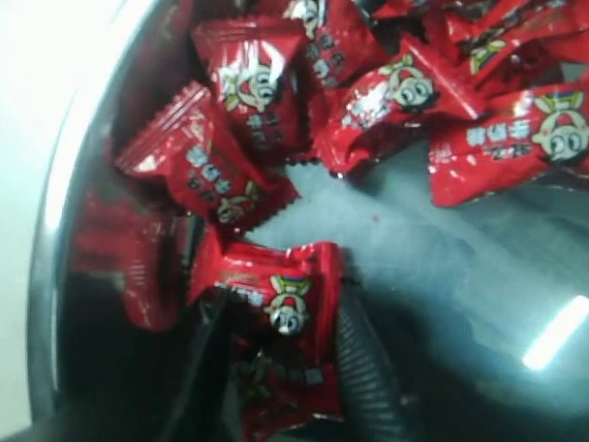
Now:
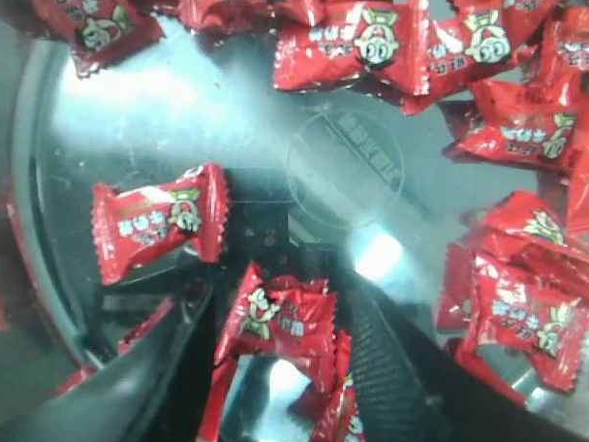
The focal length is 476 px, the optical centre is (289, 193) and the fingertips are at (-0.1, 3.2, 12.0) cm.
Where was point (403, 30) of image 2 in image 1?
out of view
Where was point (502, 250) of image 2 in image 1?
out of view
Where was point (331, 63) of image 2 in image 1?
[505, 167]
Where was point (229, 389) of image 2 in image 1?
out of view
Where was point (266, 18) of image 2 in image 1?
[413, 133]
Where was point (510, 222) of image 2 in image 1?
out of view
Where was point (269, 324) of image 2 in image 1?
out of view
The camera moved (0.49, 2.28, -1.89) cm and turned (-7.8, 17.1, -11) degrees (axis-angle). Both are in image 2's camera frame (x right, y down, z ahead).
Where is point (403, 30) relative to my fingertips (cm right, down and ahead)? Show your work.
Same point in image 1: out of view, so can't triangulate
Depth by eye ≈ 13.7 cm
Right of the camera = (x - centre x) × depth / focal length = (403 - 289) × 13.7 / 476 = 3.3 cm
Down from the camera = (y - centre y) × depth / focal length = (30 - 193) × 13.7 / 476 = -4.7 cm
From the fingertips = (right, down, depth) - fingertips = (3.3, -4.7, 13.7) - (-0.1, 3.2, 12.0) = (3.4, -7.9, 1.7) cm
Between the fingers? no
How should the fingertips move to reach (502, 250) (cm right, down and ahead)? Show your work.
Same point in image 1: out of view, so can't triangulate
Depth by eye ≈ 14.3 cm
Right of the camera = (x - centre x) × depth / focal length = (502 - 289) × 14.3 / 476 = 6.4 cm
Down from the camera = (y - centre y) × depth / focal length = (250 - 193) × 14.3 / 476 = 1.7 cm
From the fingertips = (right, down, depth) - fingertips = (6.4, 1.7, 14.3) - (-0.1, 3.2, 12.0) = (6.5, -1.5, 2.3) cm
Between the fingers? no
